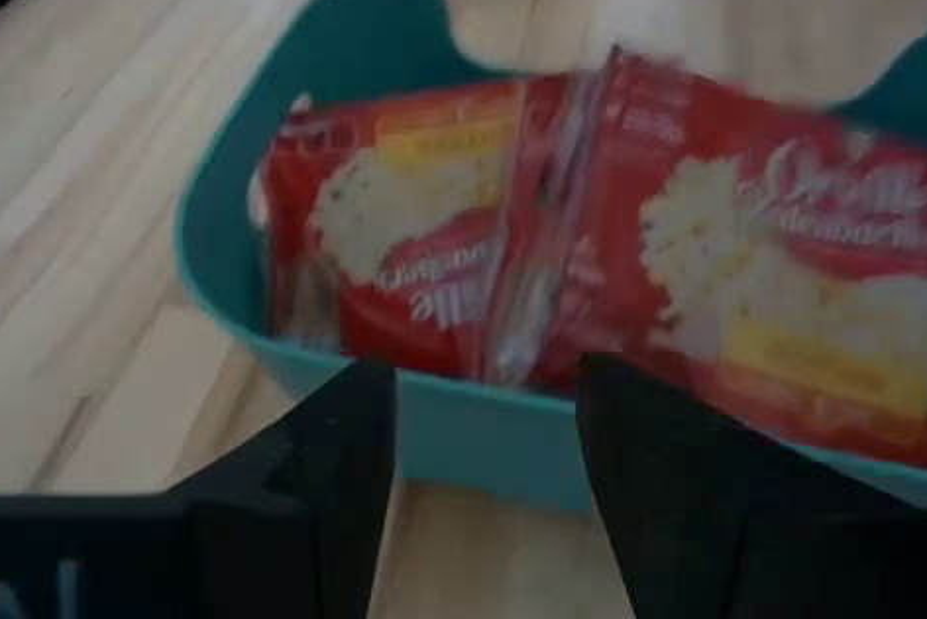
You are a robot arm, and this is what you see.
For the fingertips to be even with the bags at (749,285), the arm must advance 2.7 in.
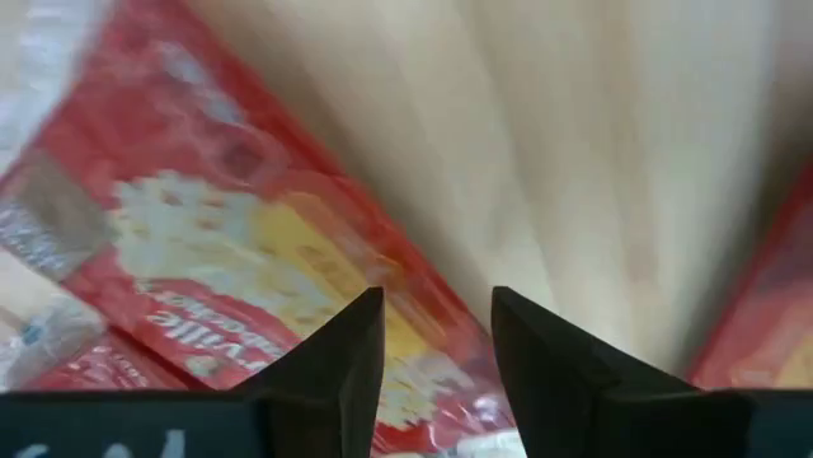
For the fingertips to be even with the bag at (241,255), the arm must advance 0.8 in.
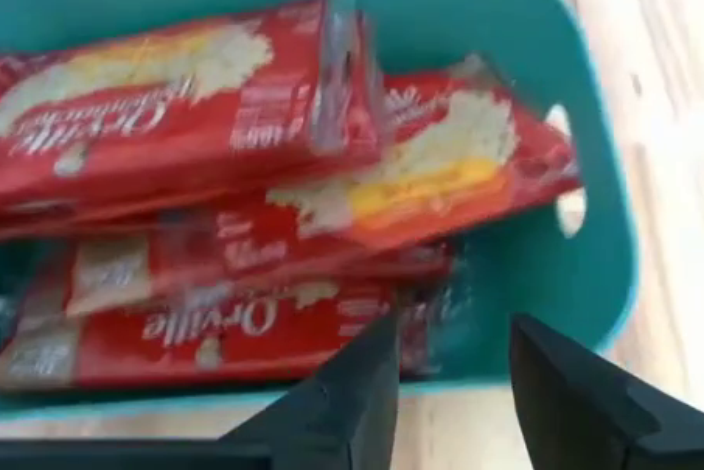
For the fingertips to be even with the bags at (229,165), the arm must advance 3.1 in.
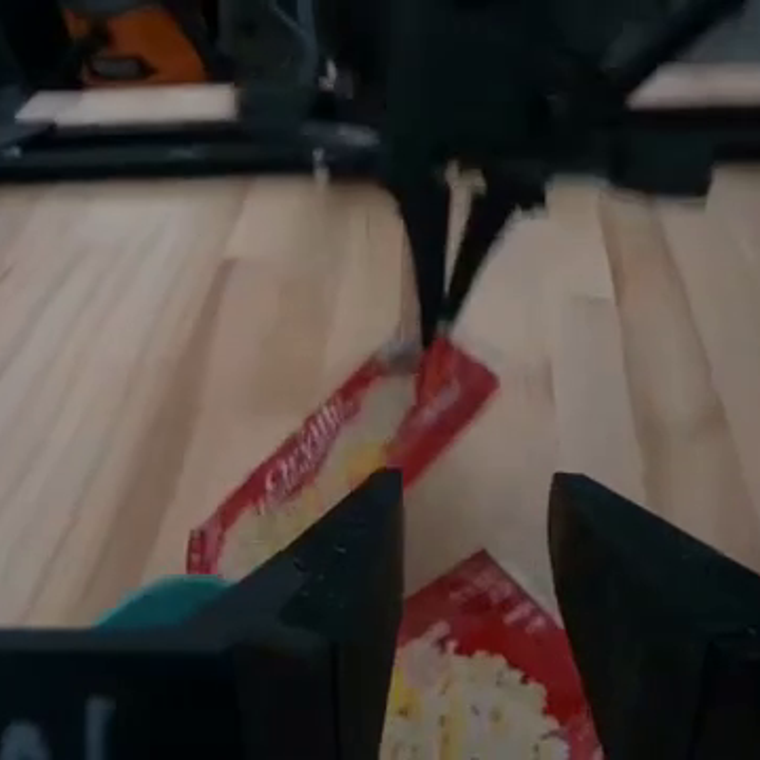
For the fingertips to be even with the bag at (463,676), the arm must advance 2.3 in.
